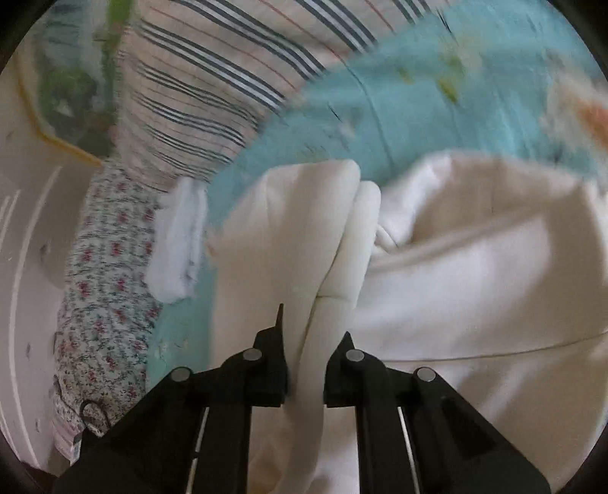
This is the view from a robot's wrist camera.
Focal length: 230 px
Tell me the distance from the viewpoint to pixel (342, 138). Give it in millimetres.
219
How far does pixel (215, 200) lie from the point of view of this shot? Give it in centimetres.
49.7
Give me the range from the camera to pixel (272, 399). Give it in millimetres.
66
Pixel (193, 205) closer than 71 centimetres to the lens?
yep
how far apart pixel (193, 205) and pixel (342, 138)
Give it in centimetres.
46.5
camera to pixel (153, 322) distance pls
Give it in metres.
0.639
